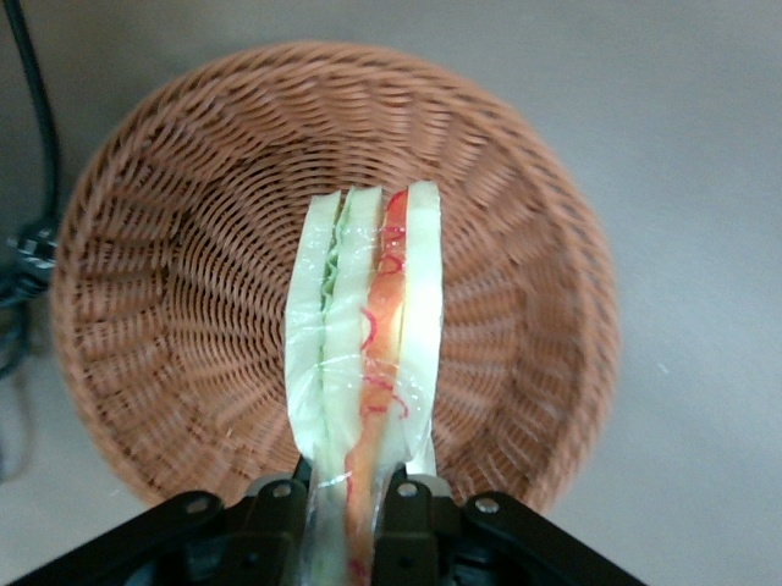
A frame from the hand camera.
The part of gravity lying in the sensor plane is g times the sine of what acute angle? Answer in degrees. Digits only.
14
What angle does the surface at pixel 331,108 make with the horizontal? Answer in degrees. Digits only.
58
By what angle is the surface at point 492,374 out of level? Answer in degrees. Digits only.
5
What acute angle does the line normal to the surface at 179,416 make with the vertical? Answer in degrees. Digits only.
57
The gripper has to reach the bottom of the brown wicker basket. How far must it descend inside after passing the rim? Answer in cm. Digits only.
4.6
